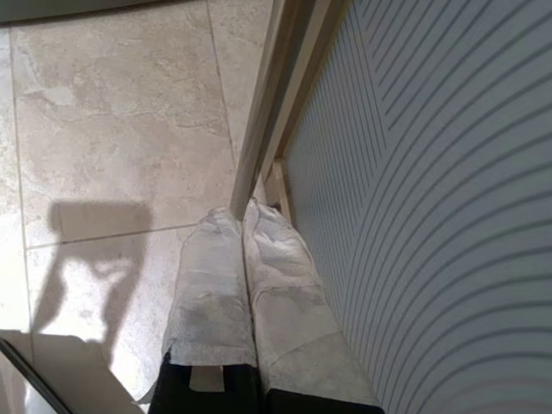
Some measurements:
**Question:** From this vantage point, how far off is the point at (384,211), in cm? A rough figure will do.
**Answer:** I'd say 40 cm.

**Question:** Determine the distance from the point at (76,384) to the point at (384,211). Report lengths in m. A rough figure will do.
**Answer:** Somewhere around 0.51 m.

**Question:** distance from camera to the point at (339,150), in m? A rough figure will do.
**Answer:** About 0.49 m.

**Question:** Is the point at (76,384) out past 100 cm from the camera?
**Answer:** nope

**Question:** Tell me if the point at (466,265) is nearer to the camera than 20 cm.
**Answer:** nope

